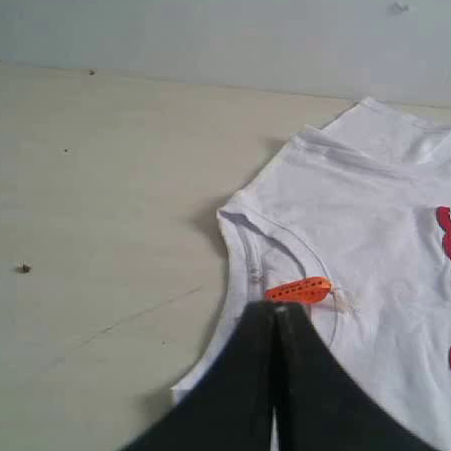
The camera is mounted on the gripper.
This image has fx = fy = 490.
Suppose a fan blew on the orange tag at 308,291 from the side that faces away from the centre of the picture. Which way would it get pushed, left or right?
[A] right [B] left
B
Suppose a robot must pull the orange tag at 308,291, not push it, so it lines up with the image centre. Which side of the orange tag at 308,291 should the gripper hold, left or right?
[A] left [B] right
A
